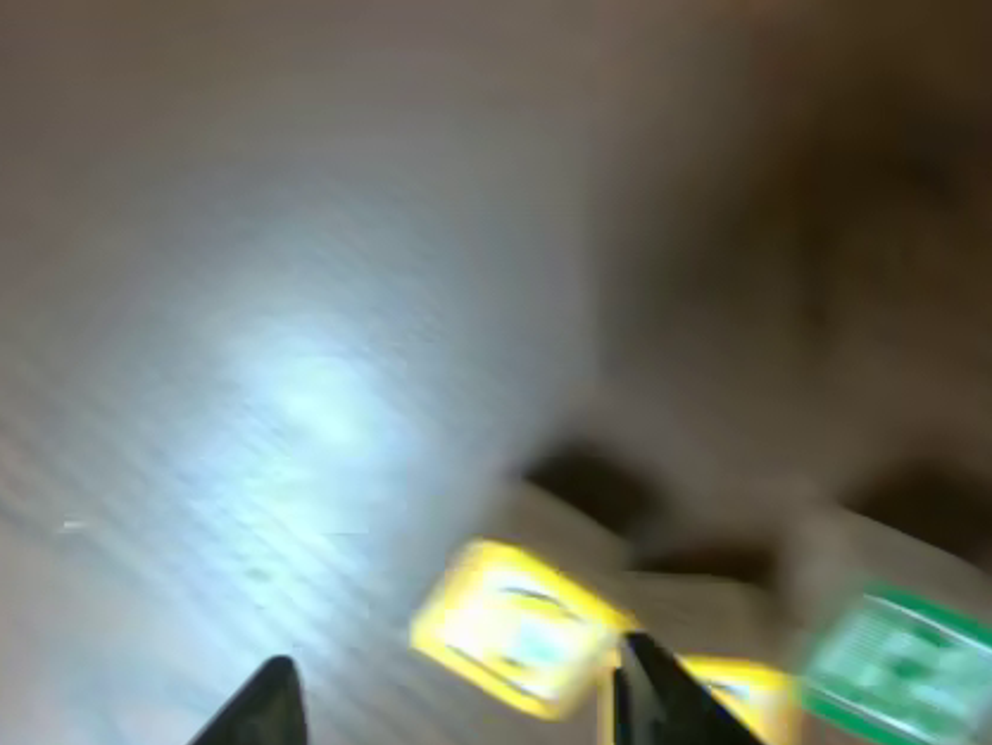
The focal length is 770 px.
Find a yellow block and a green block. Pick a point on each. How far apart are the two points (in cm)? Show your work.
Yellow block: at (510, 622), depth ≈ 14.6 cm
Green block: at (912, 674), depth ≈ 13.5 cm
Offset in the image plane ≈ 7.0 cm
Depth offset = 14.6 - 13.5 = 1.1 cm
Distance = √(offset in the image plane² + depth offset²) = √(7.0² + 1.1²) = 7.1 cm
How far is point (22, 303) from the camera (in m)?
0.175
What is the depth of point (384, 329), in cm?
16.1
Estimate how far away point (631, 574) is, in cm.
16.3
